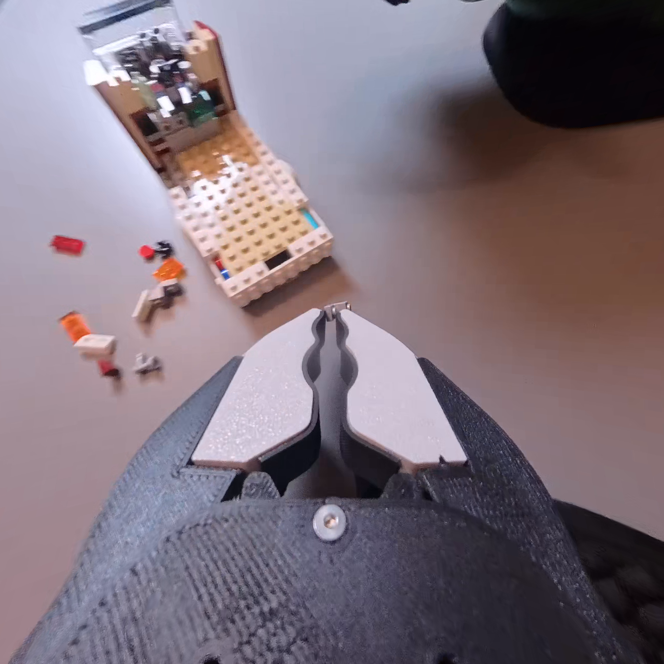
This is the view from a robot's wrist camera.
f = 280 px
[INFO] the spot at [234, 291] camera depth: 145mm
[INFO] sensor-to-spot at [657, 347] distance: 164mm
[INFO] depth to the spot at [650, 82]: 195mm
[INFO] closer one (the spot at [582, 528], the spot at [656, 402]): the spot at [582, 528]
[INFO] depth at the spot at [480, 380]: 156mm
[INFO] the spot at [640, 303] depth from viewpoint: 171mm
